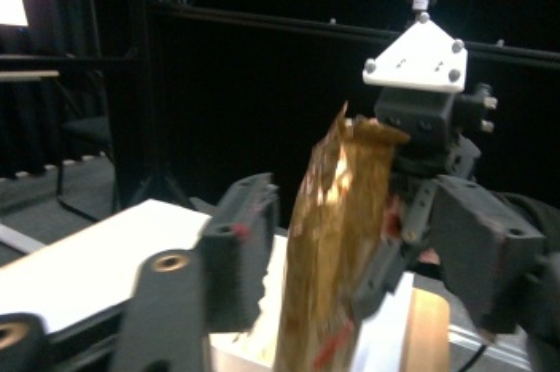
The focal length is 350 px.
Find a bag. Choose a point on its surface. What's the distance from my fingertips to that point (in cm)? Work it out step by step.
Where the fingertips would meet: pixel (350, 213), depth ≈ 11.4 cm
Bag: pixel (334, 239), depth ≈ 14.6 cm
Ahead = object depth − fingertip depth = 14.6 − 11.4 = 3.2 cm
Right of the fingertips ≈ -0.4 cm
Down from the fingertips ≈ 1.3 cm
Straight-line distance = √(ahead² + right² + down²) = √(3.2² + (-0.4)² + 1.3²) = 3.5 cm
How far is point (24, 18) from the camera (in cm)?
163.3
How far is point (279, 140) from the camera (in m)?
1.271
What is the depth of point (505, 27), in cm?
101.5
